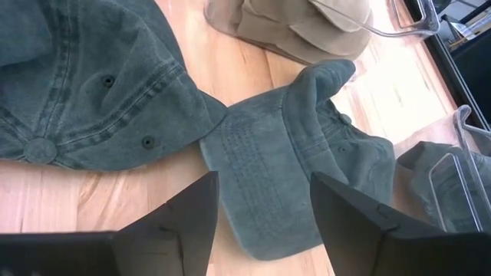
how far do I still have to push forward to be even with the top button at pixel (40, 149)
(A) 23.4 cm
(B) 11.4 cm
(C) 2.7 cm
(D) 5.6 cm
D
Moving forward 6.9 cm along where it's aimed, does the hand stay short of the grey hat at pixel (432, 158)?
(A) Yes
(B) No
A
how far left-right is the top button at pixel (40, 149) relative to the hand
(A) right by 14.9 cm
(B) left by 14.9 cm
B
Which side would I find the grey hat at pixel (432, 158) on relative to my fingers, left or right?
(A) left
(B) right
B
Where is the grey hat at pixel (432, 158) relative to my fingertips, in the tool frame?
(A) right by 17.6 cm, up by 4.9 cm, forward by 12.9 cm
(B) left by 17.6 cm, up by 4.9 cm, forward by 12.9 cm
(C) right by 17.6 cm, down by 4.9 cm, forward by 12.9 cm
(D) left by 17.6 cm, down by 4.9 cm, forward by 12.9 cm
C
